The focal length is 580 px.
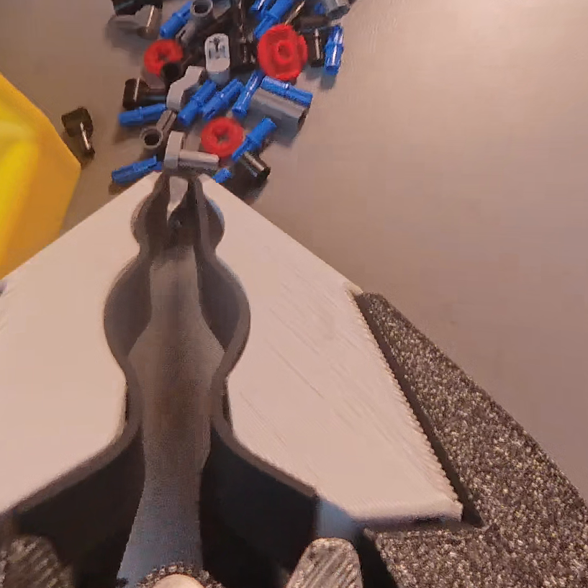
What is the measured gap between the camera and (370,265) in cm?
16.4

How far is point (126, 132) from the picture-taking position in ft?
0.57

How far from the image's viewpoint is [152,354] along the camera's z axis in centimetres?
16.0

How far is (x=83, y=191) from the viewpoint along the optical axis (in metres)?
0.17

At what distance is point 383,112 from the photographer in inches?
6.82

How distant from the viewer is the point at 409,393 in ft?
0.28

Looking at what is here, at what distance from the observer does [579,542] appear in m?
0.07
